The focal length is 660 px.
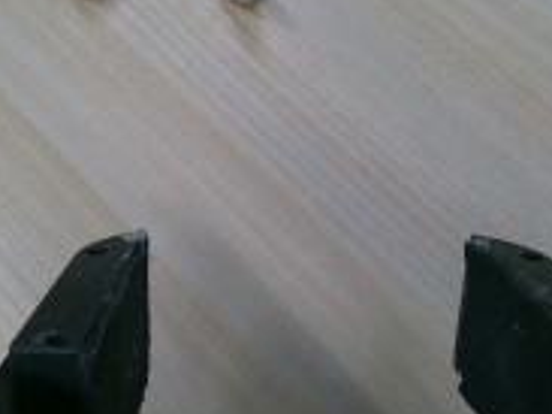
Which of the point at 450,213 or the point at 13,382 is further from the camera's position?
the point at 450,213

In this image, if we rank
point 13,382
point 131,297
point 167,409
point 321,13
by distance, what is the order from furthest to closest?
point 321,13 → point 167,409 → point 131,297 → point 13,382

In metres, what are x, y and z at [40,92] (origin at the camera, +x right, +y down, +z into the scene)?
(-0.052, -0.025, 0.144)

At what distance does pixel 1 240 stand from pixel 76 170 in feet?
0.070

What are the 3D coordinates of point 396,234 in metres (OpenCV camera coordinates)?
(0.024, 0.006, 0.135)

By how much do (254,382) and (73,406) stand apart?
0.214 feet

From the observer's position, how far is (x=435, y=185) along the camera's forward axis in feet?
0.454

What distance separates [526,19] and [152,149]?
0.087 metres

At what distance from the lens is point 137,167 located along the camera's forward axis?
5.47 inches

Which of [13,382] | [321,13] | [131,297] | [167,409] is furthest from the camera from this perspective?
[321,13]

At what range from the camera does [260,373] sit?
12.7 centimetres

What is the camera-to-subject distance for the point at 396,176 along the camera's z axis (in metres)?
0.139

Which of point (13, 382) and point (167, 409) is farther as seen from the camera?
point (167, 409)

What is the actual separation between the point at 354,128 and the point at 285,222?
0.083 feet

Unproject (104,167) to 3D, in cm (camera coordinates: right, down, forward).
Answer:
(-3.7, -0.8, 13.9)

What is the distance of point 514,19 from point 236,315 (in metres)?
0.089

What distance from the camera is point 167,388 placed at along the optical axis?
12.6cm

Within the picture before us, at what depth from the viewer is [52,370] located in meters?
0.065

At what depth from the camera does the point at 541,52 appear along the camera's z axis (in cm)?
14.7

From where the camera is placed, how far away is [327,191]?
13.8cm

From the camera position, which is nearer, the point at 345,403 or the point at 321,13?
the point at 345,403

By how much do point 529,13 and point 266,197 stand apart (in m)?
0.072

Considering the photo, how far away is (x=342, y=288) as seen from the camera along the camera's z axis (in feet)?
0.434
